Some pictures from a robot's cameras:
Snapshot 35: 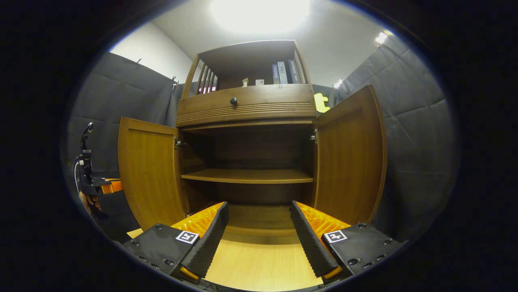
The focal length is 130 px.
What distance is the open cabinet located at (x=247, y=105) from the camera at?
Approximately 0.430m
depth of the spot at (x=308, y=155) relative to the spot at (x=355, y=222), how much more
Approximately 0.355m
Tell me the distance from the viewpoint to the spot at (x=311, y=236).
Approximately 0.069m
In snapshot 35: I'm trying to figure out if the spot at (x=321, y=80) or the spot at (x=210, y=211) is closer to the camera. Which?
The spot at (x=210, y=211)
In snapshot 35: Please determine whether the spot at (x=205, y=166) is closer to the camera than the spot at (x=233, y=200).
Yes
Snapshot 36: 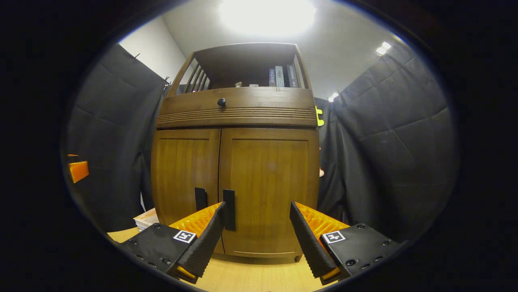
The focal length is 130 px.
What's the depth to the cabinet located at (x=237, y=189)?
Approximately 0.333m
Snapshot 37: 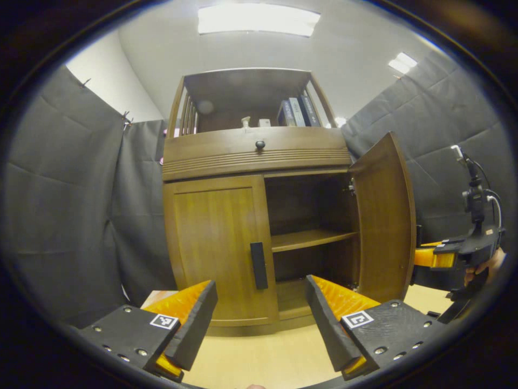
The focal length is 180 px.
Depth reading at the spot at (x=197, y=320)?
Approximately 0.070m
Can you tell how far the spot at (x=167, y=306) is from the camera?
Approximately 0.075m
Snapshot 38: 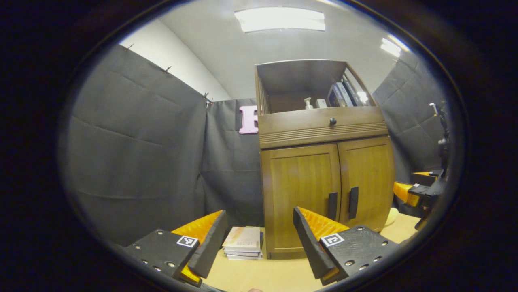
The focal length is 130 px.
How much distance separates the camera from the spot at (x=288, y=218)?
Approximately 0.292m
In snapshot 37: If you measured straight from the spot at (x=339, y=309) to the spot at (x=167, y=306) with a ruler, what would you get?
Approximately 0.103m
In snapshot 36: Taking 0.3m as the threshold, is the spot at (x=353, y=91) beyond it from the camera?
Yes
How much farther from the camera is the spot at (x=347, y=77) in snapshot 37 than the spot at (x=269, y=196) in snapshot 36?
0.267m
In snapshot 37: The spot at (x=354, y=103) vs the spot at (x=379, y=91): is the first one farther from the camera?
Yes
